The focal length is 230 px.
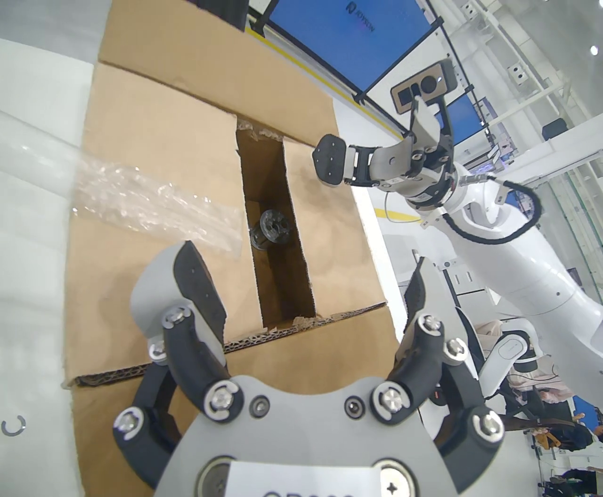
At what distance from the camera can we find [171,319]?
0.077 metres

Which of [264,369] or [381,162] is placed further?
[381,162]

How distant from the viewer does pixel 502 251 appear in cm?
28.6

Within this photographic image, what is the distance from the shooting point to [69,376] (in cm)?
10.1

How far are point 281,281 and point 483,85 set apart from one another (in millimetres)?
6298

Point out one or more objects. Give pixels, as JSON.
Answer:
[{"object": "crumpled clear plastic wrap", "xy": [155, 207]}, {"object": "small metal C-ring", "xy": [12, 426]}]

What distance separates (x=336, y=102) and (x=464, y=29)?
13.619ft

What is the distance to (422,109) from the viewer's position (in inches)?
6.59

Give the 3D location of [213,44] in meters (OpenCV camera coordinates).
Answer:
(-0.103, -0.221, 0.230)

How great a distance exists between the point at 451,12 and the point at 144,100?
6251mm

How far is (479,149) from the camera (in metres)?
4.408

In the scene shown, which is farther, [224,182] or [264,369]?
[224,182]

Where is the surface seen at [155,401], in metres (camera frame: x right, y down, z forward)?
(-0.050, 0.050, 0.070)

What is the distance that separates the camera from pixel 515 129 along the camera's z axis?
4.473 m

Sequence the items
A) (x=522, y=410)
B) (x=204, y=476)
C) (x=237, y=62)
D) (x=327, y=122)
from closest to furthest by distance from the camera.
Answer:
(x=204, y=476) < (x=237, y=62) < (x=327, y=122) < (x=522, y=410)

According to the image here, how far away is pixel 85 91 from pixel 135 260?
0.343 m

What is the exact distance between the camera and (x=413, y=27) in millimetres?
2070

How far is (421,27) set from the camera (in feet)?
6.811
